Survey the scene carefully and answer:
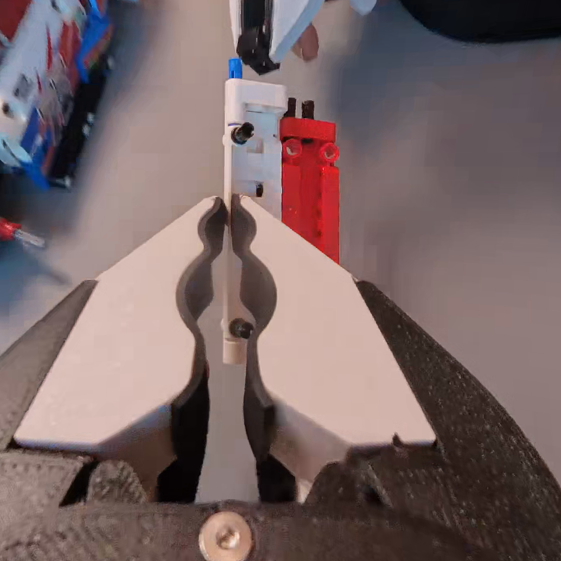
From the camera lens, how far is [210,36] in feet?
0.816

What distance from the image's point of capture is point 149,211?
20.7 cm

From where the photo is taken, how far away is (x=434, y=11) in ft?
0.870

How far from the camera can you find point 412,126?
0.246 m

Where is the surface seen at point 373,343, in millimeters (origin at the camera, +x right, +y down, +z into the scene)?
(16, 11, 85)

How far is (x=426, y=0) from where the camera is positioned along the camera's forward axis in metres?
0.265

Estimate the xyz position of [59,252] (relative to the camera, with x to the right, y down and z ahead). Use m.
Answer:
(-0.105, -0.014, 0.194)

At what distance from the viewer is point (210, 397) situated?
185 mm

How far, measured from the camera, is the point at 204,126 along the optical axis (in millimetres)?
228

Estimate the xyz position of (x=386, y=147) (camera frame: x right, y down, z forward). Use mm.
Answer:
(55, -74, 240)

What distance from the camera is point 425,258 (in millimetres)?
220

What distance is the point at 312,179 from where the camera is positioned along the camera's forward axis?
0.550ft
